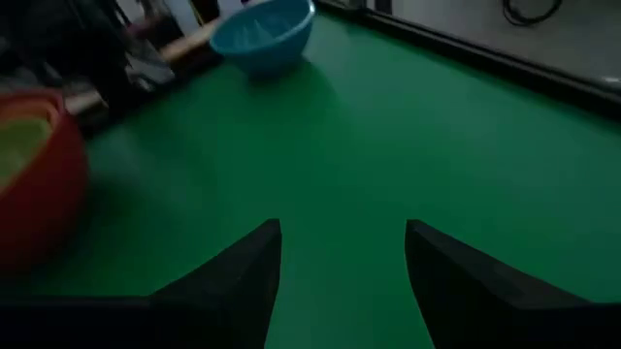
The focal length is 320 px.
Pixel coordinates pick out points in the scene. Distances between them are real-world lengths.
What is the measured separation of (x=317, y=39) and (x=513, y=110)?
0.314m

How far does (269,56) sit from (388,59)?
0.160 metres

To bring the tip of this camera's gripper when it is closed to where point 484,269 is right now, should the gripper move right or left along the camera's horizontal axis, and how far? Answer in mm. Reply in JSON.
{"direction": "right", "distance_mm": 27}

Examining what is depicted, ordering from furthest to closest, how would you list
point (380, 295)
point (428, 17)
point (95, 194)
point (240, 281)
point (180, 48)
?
1. point (428, 17)
2. point (180, 48)
3. point (95, 194)
4. point (380, 295)
5. point (240, 281)

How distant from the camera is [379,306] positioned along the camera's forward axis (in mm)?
228

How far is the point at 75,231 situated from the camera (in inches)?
13.88

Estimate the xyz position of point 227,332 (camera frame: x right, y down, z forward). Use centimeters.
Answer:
(-1.6, 2.8, 5.7)

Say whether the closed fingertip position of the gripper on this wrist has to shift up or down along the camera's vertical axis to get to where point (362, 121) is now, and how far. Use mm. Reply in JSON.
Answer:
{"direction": "up", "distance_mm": 80}

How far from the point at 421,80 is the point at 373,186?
0.168m

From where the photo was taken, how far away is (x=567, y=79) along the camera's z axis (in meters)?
0.306

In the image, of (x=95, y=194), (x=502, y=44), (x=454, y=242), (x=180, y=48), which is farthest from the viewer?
(x=502, y=44)

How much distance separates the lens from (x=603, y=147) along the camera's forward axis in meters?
0.267

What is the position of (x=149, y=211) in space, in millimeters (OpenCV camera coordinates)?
(-180, 39, 345)

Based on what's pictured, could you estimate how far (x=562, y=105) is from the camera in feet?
1.006

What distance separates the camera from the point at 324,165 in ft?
1.077

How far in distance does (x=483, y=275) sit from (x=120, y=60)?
55.1cm

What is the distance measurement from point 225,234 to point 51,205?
161 mm

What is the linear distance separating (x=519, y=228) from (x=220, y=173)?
0.958 feet

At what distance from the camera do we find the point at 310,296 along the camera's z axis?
0.800ft

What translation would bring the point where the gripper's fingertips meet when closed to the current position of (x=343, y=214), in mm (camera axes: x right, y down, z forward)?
(16, 16, 175)

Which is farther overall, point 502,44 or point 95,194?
point 502,44

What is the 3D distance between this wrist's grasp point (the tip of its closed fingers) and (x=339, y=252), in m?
0.160

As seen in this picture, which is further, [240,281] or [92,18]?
[92,18]

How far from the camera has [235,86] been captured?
47.2 centimetres

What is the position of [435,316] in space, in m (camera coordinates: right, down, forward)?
(0.032, 0.037, 0.084)

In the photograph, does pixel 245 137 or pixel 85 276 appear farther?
pixel 245 137

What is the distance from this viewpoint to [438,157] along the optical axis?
0.301 m
